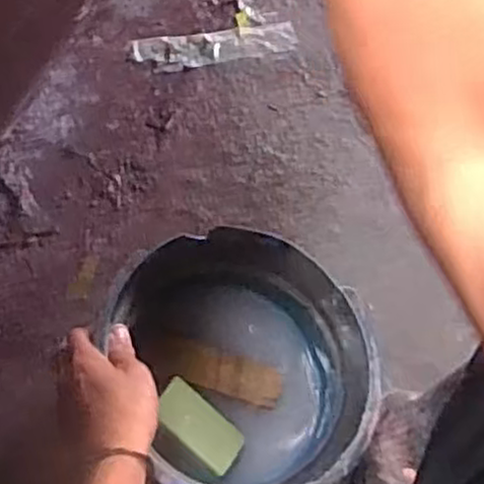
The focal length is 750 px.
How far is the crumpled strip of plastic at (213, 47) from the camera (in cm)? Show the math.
Opposite edges: (127, 58), (297, 37)
Actual span: about 26.6 cm
Apparent span = sqrt((297 - 127)^2 + (58 - 37)^2) = 171 px
Distance from the camera = focal length * actual span / apparent span = 750 * 26.6 / 171 = 116.7 cm
